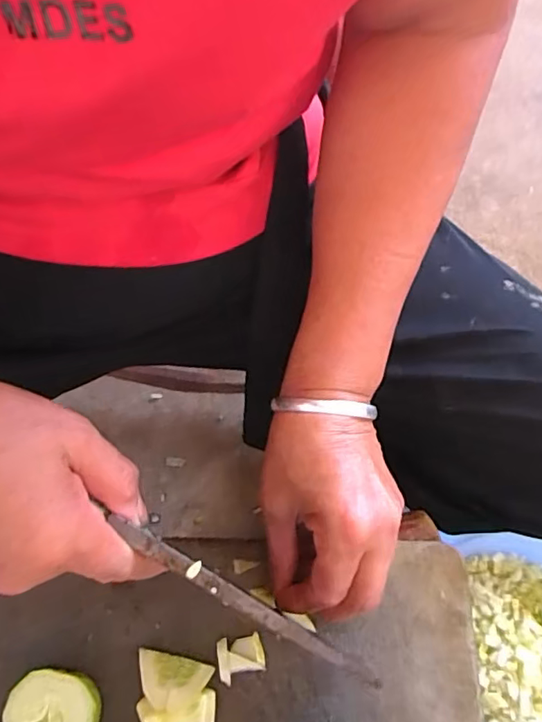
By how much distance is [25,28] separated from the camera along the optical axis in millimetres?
163

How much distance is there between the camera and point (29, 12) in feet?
0.529

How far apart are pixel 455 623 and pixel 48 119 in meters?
0.338

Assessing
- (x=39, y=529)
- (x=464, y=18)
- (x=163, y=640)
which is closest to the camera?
(x=39, y=529)

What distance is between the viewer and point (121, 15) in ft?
0.516

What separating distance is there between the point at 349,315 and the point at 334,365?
2.9cm

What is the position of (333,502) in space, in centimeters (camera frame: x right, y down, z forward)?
(3.3, 7.2, 27.0)

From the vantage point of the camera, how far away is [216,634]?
322mm

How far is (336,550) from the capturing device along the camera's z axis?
0.267 m

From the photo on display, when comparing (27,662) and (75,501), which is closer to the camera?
(75,501)

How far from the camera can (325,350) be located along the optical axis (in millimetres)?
288

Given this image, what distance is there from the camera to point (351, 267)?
0.281m

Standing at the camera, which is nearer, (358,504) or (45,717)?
(358,504)

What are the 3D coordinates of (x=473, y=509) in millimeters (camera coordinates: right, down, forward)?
(151, 109, 388)

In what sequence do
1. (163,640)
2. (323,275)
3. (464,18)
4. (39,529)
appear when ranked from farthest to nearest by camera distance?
(163,640)
(323,275)
(464,18)
(39,529)

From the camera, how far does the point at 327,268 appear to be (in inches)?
11.44

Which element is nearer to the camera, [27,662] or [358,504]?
[358,504]

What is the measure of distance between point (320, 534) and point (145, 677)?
132 mm

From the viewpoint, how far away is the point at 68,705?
0.988 feet

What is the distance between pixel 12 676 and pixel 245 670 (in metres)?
0.138

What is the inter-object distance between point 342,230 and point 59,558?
0.678 ft

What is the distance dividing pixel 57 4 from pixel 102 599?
0.314 meters

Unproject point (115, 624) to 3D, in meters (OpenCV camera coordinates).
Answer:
(-0.094, 0.160, 0.329)
